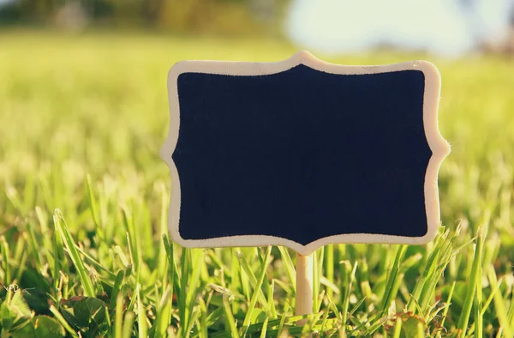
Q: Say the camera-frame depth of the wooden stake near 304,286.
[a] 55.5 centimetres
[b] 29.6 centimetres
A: b
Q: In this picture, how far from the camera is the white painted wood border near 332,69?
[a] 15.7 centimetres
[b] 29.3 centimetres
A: b
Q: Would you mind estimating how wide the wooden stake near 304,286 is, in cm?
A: 0.5 centimetres
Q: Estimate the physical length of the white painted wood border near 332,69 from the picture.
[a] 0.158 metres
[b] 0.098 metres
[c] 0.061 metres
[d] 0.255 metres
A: b
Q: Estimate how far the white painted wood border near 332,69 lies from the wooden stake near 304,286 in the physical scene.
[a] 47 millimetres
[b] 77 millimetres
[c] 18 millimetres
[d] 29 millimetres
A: b
